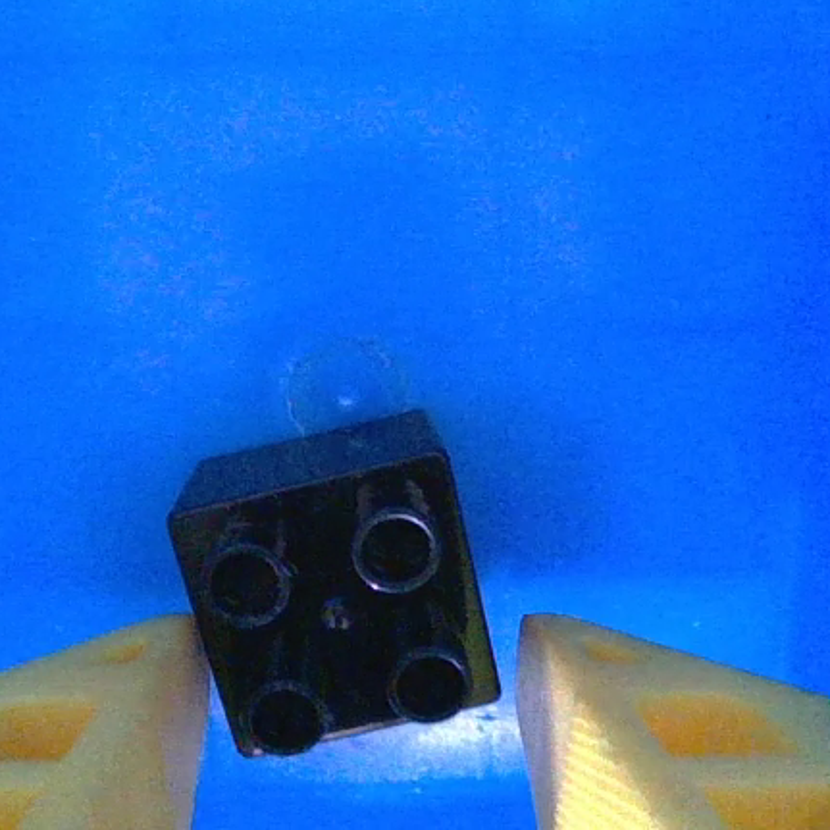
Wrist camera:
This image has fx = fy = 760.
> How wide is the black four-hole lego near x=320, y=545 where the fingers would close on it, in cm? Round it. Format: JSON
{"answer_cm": 3}
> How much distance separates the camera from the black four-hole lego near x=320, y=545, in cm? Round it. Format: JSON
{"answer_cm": 8}
